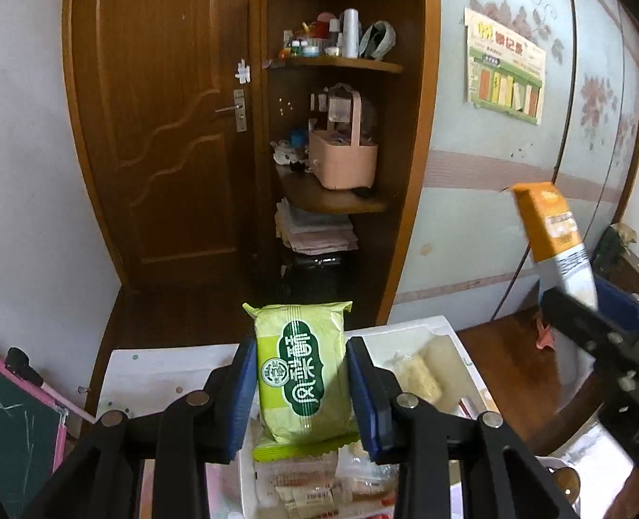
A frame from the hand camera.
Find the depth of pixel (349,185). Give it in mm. Around 911 millimeters.
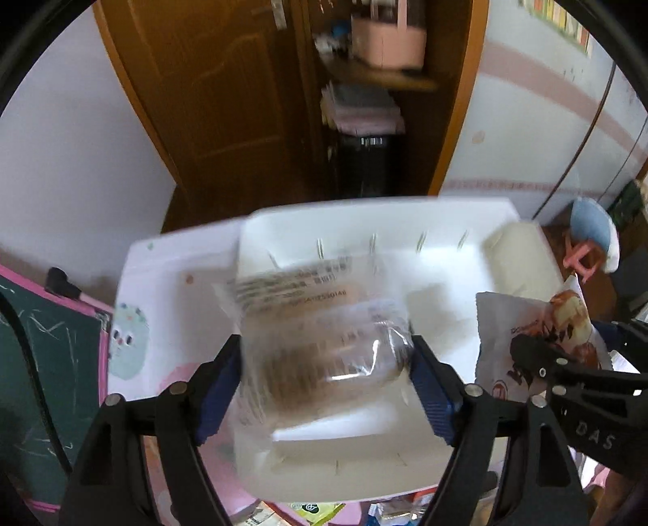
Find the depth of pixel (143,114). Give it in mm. Around 822 millimeters.
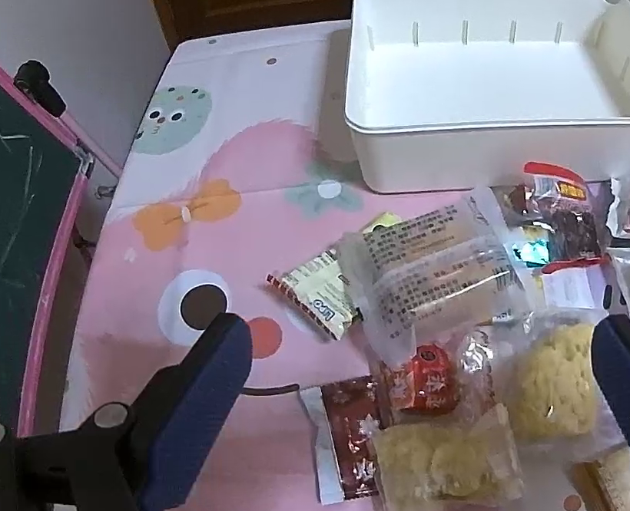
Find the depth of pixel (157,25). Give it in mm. Around 1552 millimeters.
